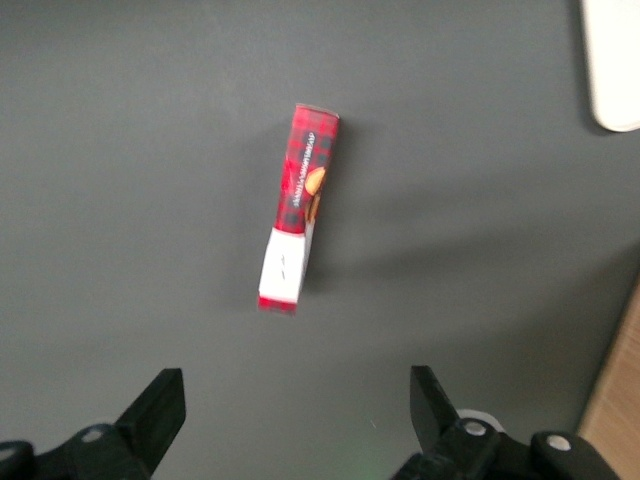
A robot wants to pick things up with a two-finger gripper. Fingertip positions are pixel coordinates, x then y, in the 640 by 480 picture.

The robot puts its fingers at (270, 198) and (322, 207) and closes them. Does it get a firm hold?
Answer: Yes

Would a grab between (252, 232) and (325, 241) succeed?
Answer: Yes

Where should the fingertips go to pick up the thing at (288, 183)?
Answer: [[269, 207], [319, 218]]

